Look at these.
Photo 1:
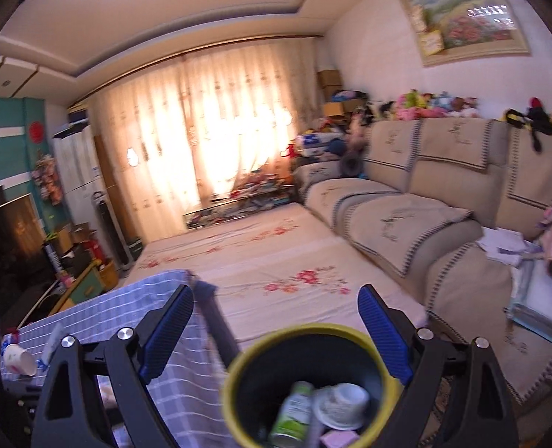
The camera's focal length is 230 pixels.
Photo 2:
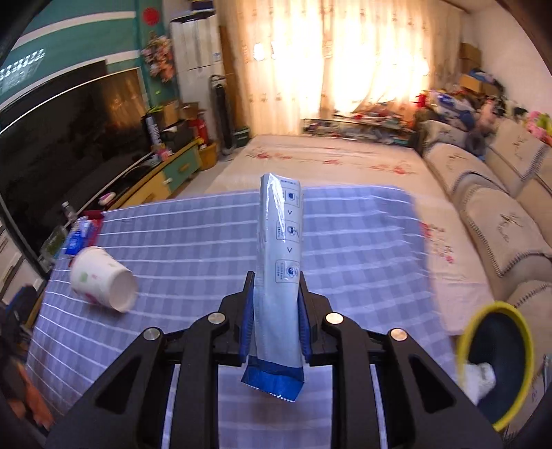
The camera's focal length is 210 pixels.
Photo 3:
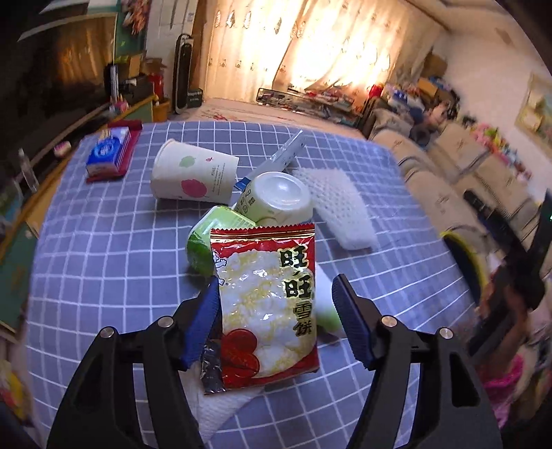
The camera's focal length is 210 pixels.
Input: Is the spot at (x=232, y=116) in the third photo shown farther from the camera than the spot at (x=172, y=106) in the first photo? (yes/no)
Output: No
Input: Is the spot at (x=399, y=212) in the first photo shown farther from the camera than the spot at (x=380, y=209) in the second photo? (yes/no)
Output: Yes
